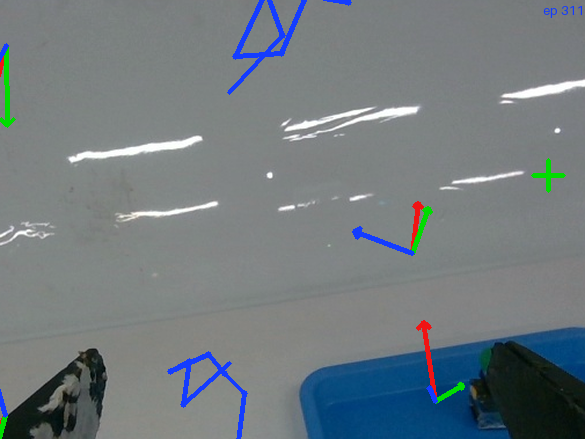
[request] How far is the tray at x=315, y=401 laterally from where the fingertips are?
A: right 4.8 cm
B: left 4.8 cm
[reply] A: right 4.8 cm
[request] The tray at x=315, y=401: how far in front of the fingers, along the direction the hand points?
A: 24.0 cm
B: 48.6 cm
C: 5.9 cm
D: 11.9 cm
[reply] A: 24.0 cm
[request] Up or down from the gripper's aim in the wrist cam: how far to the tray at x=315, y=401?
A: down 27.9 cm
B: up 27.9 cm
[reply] A: down 27.9 cm
